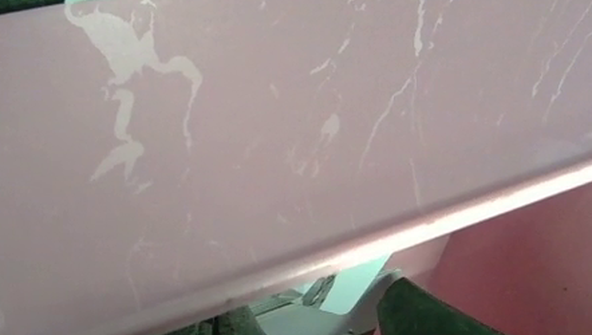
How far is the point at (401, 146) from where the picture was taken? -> 87 mm.
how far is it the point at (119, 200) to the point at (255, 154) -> 20 mm.
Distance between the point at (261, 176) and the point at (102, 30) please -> 41 mm.
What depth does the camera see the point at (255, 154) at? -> 81 mm.
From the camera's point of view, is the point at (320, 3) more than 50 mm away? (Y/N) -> Y.
